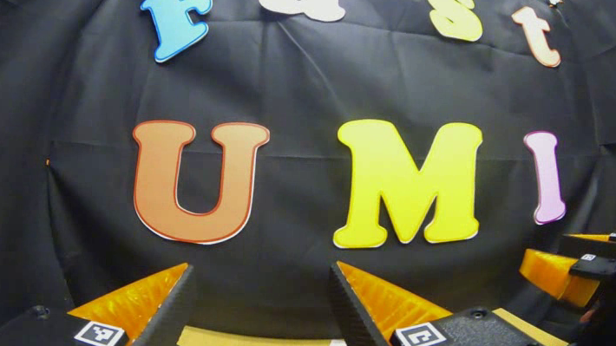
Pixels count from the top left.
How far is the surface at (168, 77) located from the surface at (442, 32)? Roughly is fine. around 31 inches
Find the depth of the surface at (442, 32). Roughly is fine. around 26 inches
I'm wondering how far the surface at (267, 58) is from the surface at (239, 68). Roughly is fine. around 3 inches
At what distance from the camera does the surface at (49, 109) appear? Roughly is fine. around 19 inches
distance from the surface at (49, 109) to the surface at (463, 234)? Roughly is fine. around 45 inches
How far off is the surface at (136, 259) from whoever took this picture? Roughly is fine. around 22 inches
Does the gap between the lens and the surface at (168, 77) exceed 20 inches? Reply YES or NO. YES
